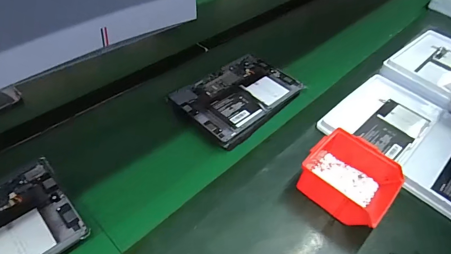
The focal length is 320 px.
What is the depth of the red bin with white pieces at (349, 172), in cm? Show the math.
Endpoints: (310, 149), (390, 207)
True size: about 16.0 cm
Size in pixels = sqrt((390 - 310)^2 + (207 - 149)^2) = 99 px
Distance from the camera = focal length * true size / size in pixels = 320 * 16.0 / 99 = 51.7 cm
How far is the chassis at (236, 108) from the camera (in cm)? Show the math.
Endpoints: (167, 98), (304, 86)
True size: about 29.5 cm
Size in pixels = sqrt((304 - 167)^2 + (98 - 86)^2) = 138 px
Distance from the camera = focal length * true size / size in pixels = 320 * 29.5 / 138 = 68.4 cm
